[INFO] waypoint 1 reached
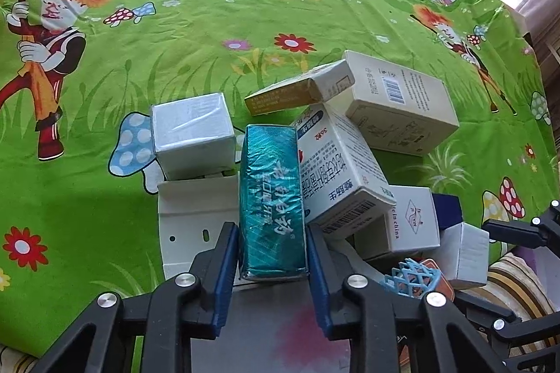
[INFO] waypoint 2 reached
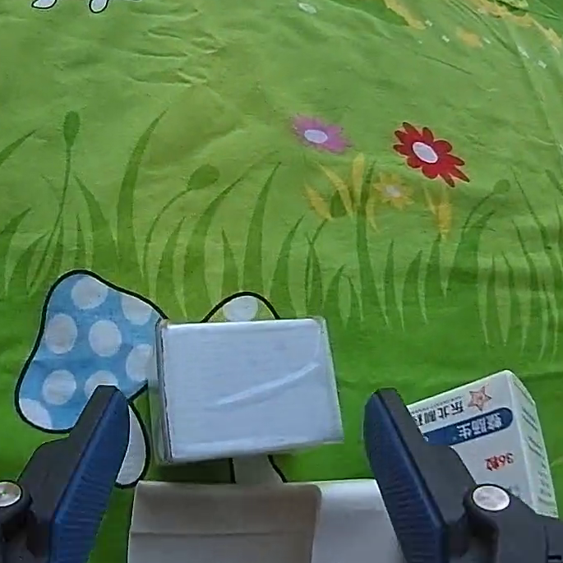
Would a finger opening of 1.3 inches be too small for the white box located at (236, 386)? Yes.
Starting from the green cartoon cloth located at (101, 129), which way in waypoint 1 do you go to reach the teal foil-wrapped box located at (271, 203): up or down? Down.
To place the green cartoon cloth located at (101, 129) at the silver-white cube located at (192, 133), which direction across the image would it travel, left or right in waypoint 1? Right.
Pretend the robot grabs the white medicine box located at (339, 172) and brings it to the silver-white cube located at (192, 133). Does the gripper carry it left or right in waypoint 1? Left.
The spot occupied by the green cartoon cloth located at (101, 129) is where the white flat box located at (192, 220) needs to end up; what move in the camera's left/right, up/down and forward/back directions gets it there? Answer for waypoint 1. 3.1 inches left, then 2.3 inches up, then 0.7 inches forward.
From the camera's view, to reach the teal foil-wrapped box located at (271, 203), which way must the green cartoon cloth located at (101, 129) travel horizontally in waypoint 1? Right.
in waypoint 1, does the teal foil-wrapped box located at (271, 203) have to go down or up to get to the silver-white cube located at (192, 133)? Up.
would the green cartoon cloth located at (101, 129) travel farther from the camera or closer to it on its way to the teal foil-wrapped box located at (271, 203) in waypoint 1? Closer.
